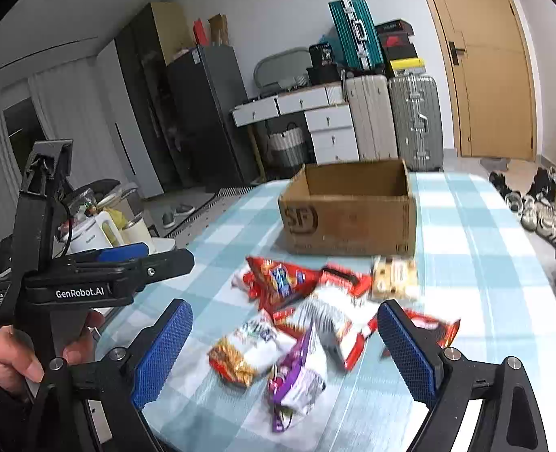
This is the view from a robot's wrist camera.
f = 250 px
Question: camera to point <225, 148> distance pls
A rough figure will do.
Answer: Approximately 8 feet.

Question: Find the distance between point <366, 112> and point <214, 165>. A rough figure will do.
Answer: Approximately 6 feet.

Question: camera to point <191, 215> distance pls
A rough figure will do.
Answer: Approximately 8 feet.

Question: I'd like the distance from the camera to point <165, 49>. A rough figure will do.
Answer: Approximately 7 feet.

